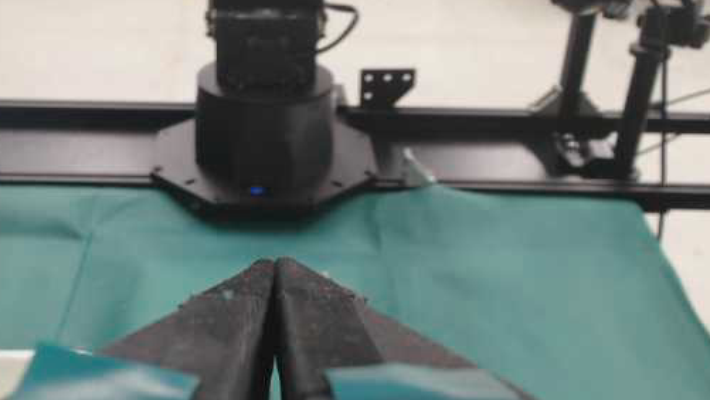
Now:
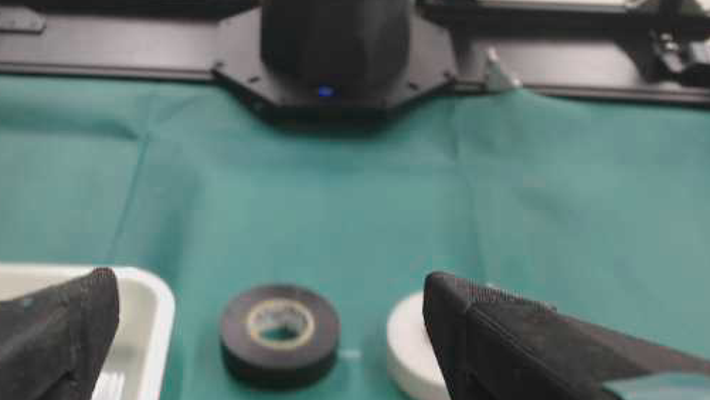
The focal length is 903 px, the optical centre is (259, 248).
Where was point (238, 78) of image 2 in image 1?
[176, 181]
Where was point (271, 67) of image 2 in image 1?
[205, 170]
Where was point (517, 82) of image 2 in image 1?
[432, 178]
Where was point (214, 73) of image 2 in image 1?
[153, 176]
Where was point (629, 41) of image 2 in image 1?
[534, 141]
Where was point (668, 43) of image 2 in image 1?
[569, 141]
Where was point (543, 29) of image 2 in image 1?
[456, 132]
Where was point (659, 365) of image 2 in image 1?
on the gripper
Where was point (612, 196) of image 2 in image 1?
[521, 276]
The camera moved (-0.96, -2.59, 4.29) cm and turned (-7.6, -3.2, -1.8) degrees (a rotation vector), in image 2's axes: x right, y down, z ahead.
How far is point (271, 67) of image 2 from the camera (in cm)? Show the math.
In image 1: (205, 170)
Lens distortion: small
Without the rotation = (205, 170) rotated by (7.6, 3.2, 1.8) degrees = (259, 47)
Shift in y = 47 - 67 = -20 px
Pixels from centre = 47 - 248 = -201 px
Depth = (focal length × move down - pixels from centre × move ahead) / shift = (903 × (-2.59) - (-201) × 4.29) / (-20) = (-2338.77 - (-862.29)) / (-20) = -1476.48 / (-20) = 73.8 cm
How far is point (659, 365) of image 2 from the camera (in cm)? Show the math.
In image 1: it moves with the camera, so can't triangulate
Depth by eye ≈ 10.9 cm
